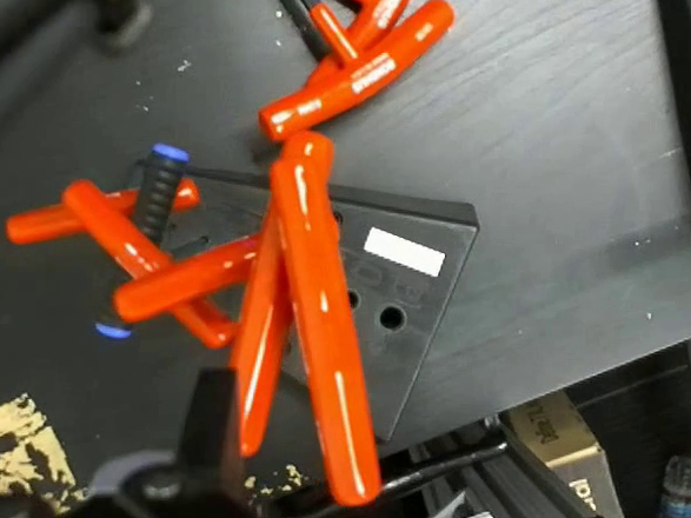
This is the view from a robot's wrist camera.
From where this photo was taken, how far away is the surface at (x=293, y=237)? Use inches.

About 10.0 inches.

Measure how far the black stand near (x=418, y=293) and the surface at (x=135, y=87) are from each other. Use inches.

Just about 8.0 inches.

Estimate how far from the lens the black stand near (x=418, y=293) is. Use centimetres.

The depth is 48.6 centimetres.

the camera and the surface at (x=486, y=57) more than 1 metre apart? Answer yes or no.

no

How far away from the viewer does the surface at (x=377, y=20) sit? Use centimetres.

49.8 centimetres.

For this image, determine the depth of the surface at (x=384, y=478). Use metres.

0.580 metres.

